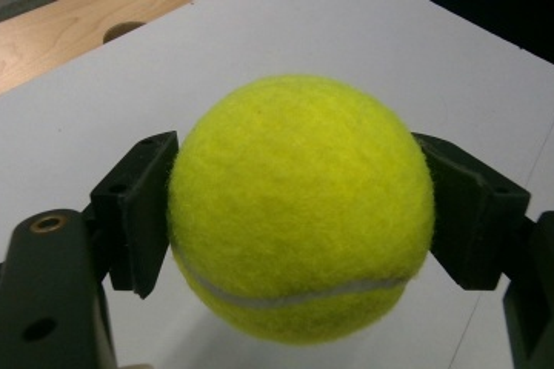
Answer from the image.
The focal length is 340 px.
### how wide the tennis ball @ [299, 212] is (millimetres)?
roughly 67 millimetres

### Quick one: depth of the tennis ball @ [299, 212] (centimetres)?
7.0 centimetres.

